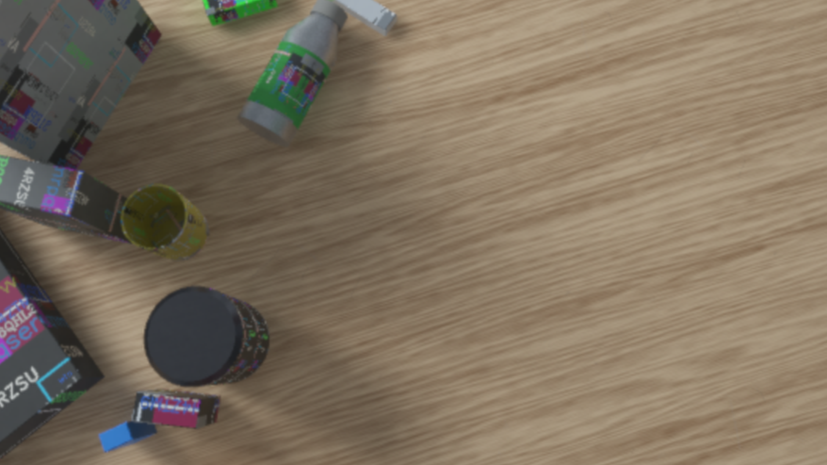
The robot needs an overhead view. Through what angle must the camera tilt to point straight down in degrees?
9

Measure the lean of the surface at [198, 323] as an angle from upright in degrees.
90

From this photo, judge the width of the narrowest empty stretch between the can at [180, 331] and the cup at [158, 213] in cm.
4.1

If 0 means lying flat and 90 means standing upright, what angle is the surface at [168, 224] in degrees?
0

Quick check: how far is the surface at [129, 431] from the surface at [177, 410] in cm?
3.8

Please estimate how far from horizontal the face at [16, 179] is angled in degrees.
0

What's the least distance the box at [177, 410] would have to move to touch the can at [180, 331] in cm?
1.0

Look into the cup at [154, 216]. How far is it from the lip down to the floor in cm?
6.9

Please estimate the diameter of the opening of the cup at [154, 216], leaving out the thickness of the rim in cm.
4.7

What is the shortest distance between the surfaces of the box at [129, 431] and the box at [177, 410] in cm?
0.5

